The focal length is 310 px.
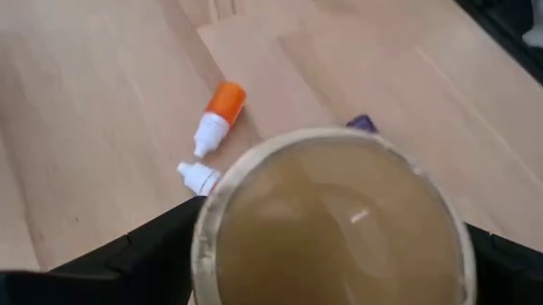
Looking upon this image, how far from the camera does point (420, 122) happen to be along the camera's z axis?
0.672 ft

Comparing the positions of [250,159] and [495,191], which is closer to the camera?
[250,159]

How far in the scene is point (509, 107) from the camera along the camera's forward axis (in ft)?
0.702

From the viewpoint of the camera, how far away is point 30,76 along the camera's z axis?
0.670 feet

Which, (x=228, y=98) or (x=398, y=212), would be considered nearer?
(x=398, y=212)

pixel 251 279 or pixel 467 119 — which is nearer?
pixel 251 279

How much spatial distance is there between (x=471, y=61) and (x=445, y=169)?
9.4 centimetres

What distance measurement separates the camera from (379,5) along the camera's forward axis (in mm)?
246

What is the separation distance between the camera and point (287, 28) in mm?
231

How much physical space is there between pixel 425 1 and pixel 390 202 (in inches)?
9.64

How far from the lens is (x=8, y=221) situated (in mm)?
167

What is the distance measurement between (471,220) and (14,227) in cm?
25.9

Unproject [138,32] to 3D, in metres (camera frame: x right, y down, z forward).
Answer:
(-0.096, -0.086, 0.222)

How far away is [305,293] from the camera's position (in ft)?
0.212

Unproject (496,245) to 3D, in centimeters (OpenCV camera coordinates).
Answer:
(5.1, 2.1, 6.8)

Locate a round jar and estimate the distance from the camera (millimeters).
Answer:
(332, 236), 68 millimeters

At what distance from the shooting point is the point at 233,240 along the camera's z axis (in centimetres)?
6.6
